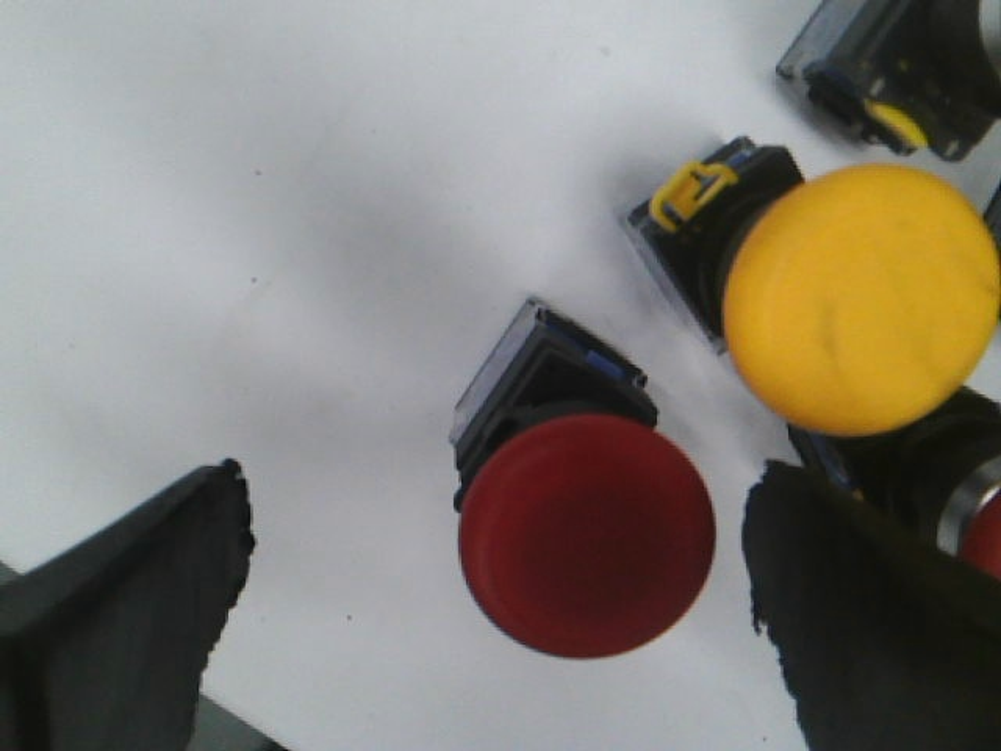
If this photo were mirrored by mistake, on which side of the yellow button at column 864, row 296 would the red button at column 588, row 531 appear, left or right? Answer in JSON.
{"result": "right"}
If y coordinates were measured upward from the bottom edge of the photo, which of the yellow button at column 864, row 296 or the red button at column 588, row 531 would have the smaller y? Answer in JSON.
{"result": "the red button"}
Cropping away the lower part of the picture bit by bit, which of the yellow button at column 864, row 296 or the red button at column 588, row 531 is the last to remain? Answer in JSON.
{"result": "the yellow button"}
Is it wrong to say the red button at column 588, row 531 isn't to the left of the yellow button at column 864, row 296? Answer in JSON.
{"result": "yes"}
